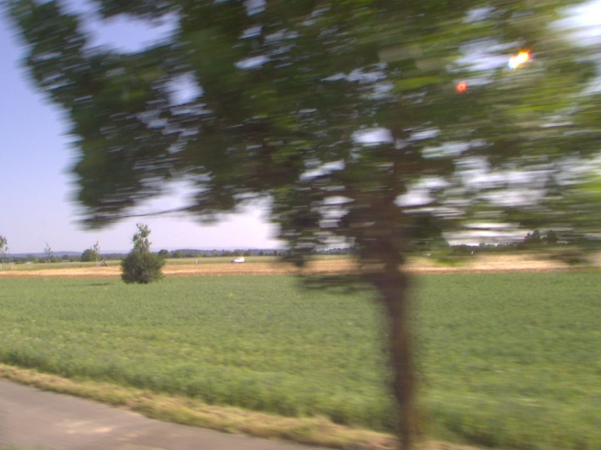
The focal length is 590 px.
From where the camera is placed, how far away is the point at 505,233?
4.37 metres

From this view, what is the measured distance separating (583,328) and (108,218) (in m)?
21.5

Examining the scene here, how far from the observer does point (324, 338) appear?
64.8ft

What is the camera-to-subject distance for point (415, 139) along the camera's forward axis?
544 centimetres

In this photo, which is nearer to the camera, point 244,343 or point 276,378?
point 276,378

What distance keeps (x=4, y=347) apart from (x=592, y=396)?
1662 cm

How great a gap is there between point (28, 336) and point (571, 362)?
17.9 m

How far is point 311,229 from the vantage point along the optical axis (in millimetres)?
6242

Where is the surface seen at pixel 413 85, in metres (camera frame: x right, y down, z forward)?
(0.53, -0.63, 2.91)

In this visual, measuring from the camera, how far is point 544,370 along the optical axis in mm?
14668

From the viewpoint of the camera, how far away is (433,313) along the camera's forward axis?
89.1ft

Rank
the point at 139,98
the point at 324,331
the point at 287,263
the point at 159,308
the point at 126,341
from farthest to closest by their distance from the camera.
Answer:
1. the point at 159,308
2. the point at 324,331
3. the point at 126,341
4. the point at 287,263
5. the point at 139,98

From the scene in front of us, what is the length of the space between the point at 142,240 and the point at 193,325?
133ft

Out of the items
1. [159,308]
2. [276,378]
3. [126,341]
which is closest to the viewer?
[276,378]

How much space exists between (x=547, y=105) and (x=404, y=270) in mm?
1693

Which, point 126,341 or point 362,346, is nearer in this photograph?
point 362,346

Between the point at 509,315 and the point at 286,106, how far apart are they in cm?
2327

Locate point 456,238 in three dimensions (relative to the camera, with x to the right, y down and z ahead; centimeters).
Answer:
(126, 11, 497)

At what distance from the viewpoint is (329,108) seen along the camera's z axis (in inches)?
148

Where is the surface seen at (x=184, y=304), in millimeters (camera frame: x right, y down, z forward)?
(-6628, 4350, 32595)

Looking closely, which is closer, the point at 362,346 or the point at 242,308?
the point at 362,346

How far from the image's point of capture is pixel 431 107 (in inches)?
110

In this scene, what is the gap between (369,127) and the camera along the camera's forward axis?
313 centimetres
